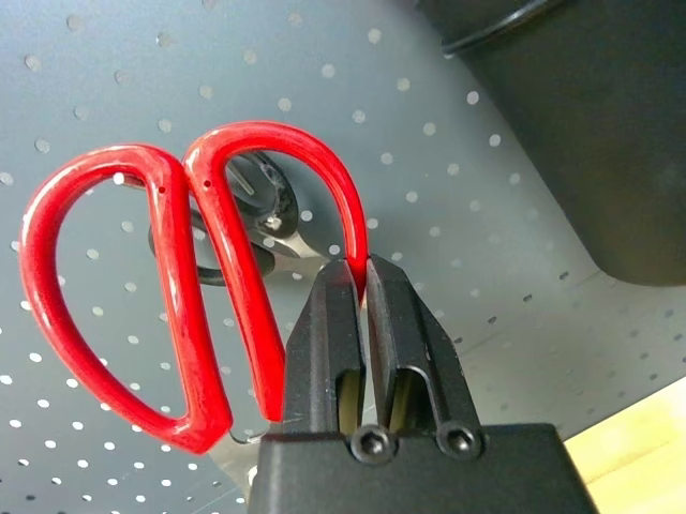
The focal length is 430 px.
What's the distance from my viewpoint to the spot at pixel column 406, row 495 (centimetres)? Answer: It's 5.7 centimetres away.
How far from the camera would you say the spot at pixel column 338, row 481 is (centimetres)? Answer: It's 5.9 centimetres away.
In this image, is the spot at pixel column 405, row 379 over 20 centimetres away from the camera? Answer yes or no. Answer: No
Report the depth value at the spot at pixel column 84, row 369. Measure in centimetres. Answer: The camera is 11.3 centimetres from the spot at pixel column 84, row 369.
